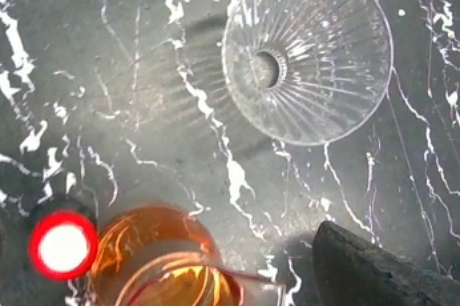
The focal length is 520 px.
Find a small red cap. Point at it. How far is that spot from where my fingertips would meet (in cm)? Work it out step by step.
Where the fingertips would meet: pixel (155, 232), depth ≈ 14.9 cm
Small red cap: pixel (63, 238), depth ≈ 26.4 cm
Ahead = object depth - fingertip depth = 26.4 - 14.9 = 11.5 cm
Right of the fingertips ≈ -4.8 cm
Down from the fingertips ≈ 1.8 cm
Straight-line distance = sqrt(ahead^2 + right^2 + down^2) = sqrt(11.5^2 + (-4.8)^2 + 1.8^2) = 12.6 cm
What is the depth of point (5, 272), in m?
0.335
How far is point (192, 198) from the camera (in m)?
0.352
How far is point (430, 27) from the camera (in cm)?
37.4
